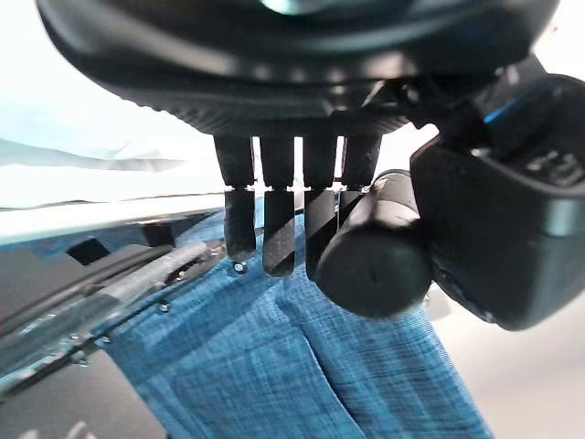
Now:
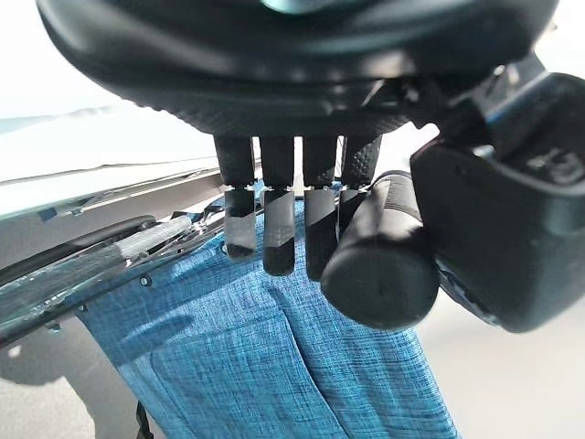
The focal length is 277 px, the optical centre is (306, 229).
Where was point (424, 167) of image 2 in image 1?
on the gripper
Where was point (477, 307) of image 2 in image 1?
on the gripper
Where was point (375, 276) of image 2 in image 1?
on the gripper
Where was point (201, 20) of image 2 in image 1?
on the gripper
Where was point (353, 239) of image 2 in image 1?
on the gripper
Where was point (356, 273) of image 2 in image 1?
on the gripper
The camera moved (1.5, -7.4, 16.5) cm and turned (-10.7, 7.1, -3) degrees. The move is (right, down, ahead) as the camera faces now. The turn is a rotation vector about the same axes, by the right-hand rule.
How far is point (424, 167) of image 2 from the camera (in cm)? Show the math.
Same point in image 1: it moves with the camera, so can't triangulate
Depth ~ 6.1 cm
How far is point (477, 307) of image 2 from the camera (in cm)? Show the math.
Same point in image 1: it moves with the camera, so can't triangulate
Depth ~ 7.0 cm
